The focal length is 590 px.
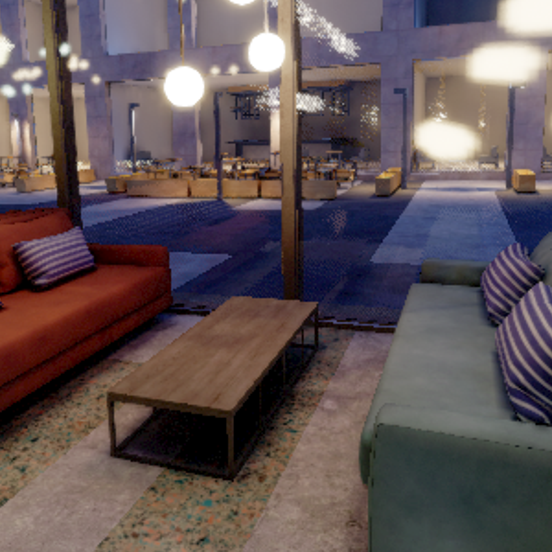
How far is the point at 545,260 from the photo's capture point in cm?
305

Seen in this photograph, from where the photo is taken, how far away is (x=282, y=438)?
289 centimetres

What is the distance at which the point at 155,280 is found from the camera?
4.23 meters

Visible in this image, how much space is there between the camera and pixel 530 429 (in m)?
1.79

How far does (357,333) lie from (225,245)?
5.59 metres

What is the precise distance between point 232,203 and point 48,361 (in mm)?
12160

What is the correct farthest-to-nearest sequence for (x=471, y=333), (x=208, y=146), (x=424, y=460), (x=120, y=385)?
1. (x=208, y=146)
2. (x=471, y=333)
3. (x=120, y=385)
4. (x=424, y=460)

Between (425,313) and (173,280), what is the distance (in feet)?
15.4

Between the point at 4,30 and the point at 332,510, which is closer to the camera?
the point at 332,510

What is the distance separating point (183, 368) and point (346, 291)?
13.7 feet

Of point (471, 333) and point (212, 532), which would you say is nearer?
point (212, 532)

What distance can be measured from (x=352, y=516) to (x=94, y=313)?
1.94 meters

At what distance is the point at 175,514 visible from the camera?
234cm

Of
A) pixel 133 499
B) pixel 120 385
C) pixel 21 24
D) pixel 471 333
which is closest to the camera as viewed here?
pixel 133 499

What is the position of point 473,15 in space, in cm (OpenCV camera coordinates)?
(858, -1150, 2578)

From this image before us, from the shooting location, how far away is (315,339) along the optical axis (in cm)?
400

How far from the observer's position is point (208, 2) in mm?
28884

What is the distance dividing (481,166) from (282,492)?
21.9 metres

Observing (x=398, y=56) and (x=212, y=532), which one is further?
(x=398, y=56)

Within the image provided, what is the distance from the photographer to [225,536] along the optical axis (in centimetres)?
222

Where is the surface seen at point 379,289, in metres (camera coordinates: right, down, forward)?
(1.17, 0.13, 6.93)

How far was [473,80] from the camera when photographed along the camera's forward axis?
1040 inches

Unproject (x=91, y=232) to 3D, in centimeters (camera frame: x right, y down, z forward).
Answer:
(-360, -86, 1109)
